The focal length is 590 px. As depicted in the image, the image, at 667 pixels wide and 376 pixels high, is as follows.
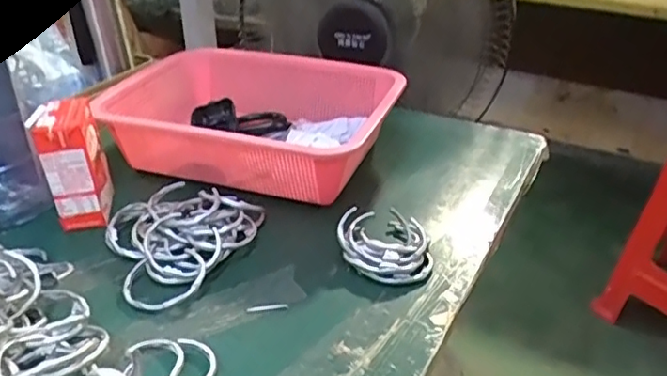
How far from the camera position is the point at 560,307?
1450 mm

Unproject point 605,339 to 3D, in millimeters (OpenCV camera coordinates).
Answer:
(635, 354, 1386)

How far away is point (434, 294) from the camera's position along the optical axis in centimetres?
47.7

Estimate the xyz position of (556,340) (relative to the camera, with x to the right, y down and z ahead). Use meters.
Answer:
(0.501, 0.343, 1.333)

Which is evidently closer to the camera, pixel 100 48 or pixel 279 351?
pixel 279 351

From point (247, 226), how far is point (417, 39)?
0.473 m

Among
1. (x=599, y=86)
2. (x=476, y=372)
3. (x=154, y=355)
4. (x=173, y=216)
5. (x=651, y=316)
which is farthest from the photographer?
(x=599, y=86)

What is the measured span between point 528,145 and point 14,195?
531 mm

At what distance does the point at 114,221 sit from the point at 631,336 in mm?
1296

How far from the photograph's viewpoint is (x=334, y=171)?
21.47 inches

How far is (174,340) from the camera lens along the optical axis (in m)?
0.436

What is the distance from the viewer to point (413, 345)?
0.430m

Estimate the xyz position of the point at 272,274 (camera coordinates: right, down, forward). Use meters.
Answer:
(-0.051, 0.072, 0.499)

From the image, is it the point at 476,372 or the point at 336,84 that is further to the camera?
the point at 476,372

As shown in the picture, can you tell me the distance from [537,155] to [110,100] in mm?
461

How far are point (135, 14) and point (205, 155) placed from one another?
65.54 inches

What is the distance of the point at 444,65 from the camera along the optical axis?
33.12 inches

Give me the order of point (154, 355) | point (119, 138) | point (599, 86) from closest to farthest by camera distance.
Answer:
point (154, 355) → point (119, 138) → point (599, 86)

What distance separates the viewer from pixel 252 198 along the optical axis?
0.590 metres

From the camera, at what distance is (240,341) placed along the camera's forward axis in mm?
438

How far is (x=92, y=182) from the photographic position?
1.778ft

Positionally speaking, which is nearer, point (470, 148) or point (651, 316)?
point (470, 148)

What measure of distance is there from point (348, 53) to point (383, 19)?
0.200ft
